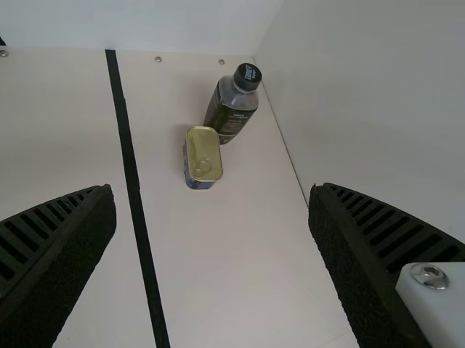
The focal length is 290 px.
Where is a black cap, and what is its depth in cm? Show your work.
Location: (248, 75)
Edges: (235, 71), (259, 83)
Apparent span = √((259 - 235)² + (83 - 71)²) = 27 px
True span ≈ 3.9 cm
Distance from the camera = focal length × true span / apparent span = 290 × 3.9 / 27 = 41.9 cm
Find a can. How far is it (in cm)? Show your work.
Location: (200, 148)
Edges: (197, 126), (205, 188)
Apparent span = √((205 - 197)² + (188 - 126)²) = 63 px
True span ≈ 10.7 cm
Distance from the camera = focal length × true span / apparent span = 290 × 10.7 / 63 = 49.3 cm
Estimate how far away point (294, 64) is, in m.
0.552
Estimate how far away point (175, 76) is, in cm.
57.6
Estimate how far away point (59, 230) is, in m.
0.082
